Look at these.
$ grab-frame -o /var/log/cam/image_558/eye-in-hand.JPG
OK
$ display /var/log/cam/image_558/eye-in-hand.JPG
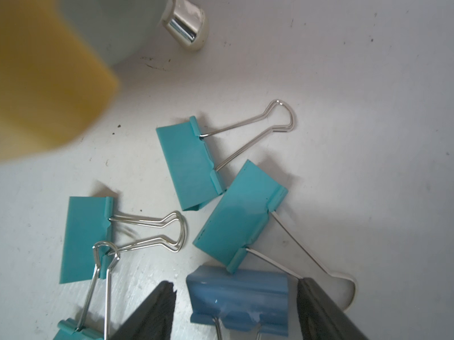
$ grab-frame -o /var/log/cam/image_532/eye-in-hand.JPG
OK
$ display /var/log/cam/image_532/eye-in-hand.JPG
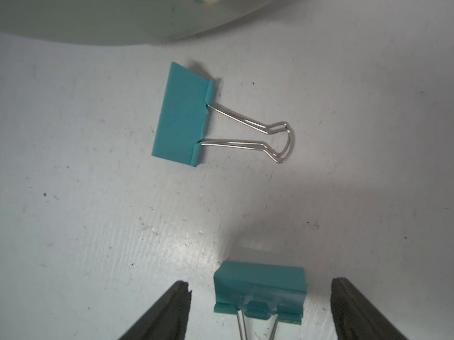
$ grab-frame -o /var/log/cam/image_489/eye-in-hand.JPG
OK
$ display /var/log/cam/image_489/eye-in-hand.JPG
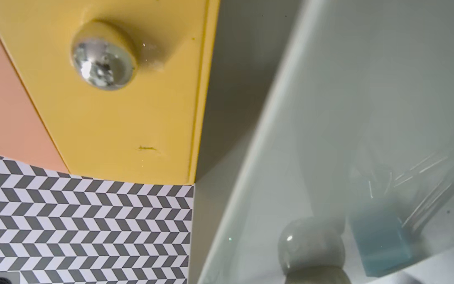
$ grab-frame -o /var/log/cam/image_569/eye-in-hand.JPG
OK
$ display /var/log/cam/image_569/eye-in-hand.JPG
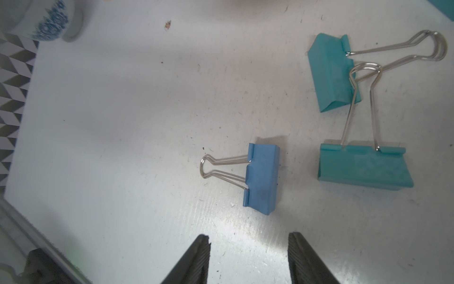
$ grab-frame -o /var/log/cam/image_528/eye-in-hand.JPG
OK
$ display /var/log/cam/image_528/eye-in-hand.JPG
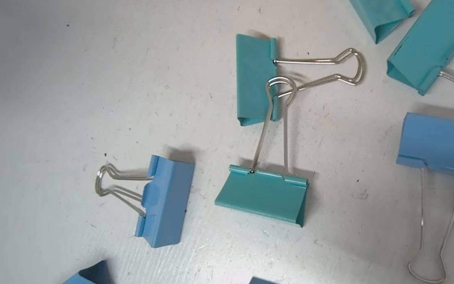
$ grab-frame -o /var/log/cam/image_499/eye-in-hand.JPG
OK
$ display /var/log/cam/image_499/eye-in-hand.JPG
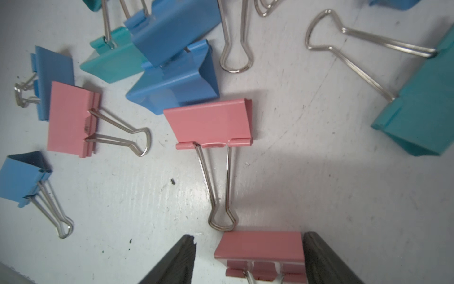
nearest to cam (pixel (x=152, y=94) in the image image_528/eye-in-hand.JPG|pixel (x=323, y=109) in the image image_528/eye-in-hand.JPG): pixel (x=323, y=109) in the image image_528/eye-in-hand.JPG
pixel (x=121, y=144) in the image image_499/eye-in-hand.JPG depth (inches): 5
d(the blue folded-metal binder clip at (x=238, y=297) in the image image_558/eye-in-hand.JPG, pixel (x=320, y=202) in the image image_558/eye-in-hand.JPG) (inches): 2
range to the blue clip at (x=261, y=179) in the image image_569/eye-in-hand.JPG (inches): 5
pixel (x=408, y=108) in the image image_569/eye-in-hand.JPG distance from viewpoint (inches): 4
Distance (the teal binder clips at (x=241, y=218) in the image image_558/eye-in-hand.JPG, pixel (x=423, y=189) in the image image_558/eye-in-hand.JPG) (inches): 3
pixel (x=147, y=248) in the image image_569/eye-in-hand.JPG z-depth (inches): 7
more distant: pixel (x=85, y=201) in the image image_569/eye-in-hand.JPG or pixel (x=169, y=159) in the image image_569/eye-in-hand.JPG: pixel (x=85, y=201) in the image image_569/eye-in-hand.JPG
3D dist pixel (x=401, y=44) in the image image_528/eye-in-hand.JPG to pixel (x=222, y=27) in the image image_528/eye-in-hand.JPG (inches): 5
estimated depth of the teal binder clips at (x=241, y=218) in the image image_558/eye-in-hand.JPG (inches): 4
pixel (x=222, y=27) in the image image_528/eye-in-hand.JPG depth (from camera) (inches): 8
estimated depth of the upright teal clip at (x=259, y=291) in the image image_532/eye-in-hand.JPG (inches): 4
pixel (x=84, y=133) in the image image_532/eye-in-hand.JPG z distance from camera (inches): 5
